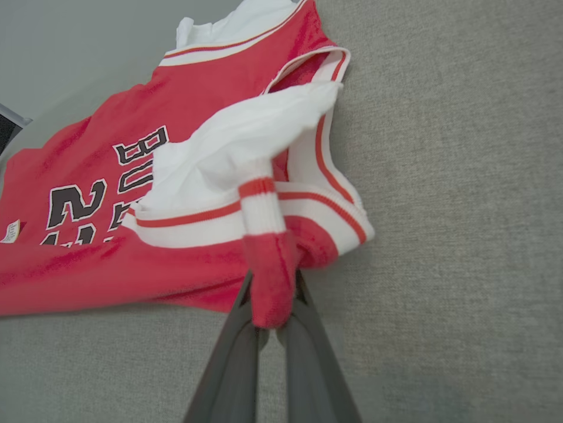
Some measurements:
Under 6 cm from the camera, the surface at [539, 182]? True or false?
false
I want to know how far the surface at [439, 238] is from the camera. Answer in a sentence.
It's 12.3 cm away.
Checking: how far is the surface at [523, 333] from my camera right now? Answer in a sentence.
Its depth is about 10.0 cm.
